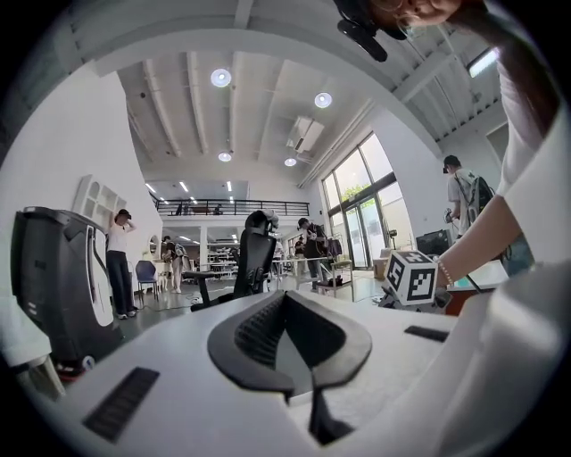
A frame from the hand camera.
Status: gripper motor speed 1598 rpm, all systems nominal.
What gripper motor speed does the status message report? 1598 rpm
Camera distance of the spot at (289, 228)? 22.2 feet
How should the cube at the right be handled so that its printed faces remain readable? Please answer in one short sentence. Grip it gently by its edges so that the printed faces are neither covered nor scratched.
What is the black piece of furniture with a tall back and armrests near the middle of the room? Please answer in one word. Chair
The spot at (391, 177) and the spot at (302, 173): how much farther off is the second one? 13.2 feet
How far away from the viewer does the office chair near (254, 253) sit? 3.0 feet
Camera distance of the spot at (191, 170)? 18.2 feet
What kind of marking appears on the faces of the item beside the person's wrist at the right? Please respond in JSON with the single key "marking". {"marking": "black and white square fiducial-style pattern"}
